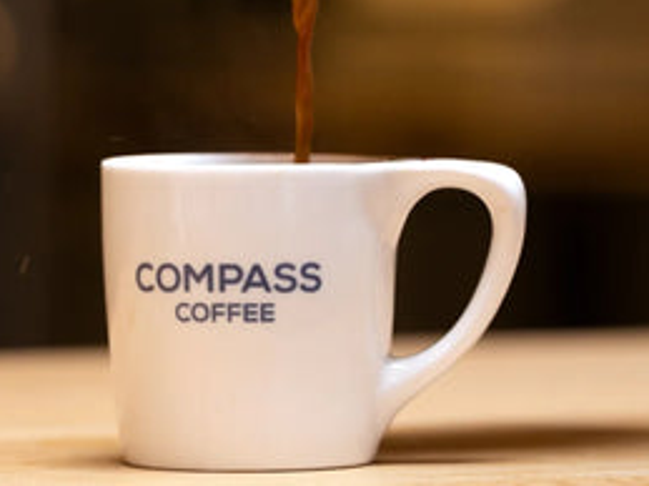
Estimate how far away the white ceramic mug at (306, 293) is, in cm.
137.2
